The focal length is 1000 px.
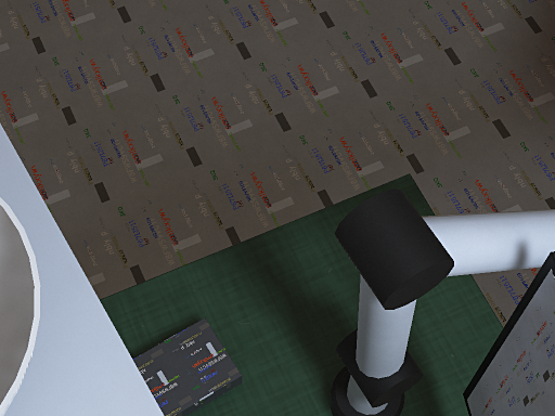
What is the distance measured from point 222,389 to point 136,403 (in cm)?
50.7

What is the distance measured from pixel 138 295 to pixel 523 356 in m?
0.476

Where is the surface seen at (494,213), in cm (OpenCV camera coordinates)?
(15.8, 0.4, 73.8)

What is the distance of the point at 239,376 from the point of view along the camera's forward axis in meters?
1.039

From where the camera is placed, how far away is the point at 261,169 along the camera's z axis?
1.950m

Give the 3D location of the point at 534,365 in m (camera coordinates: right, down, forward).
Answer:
(0.189, 0.116, 0.751)

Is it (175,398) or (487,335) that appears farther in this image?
(487,335)

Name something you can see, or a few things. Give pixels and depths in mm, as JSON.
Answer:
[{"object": "box", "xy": [188, 371], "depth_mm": 1040}]

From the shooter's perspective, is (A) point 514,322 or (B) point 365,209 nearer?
(B) point 365,209

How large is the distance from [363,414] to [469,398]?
121mm

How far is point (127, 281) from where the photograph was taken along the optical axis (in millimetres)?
1836

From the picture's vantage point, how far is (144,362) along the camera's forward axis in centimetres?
104.3

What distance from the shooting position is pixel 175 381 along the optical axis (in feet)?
3.393

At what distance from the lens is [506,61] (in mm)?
2079

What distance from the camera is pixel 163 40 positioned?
82.20 inches

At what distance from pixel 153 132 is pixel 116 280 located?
32.3cm

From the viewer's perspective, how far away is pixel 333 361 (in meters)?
1.077
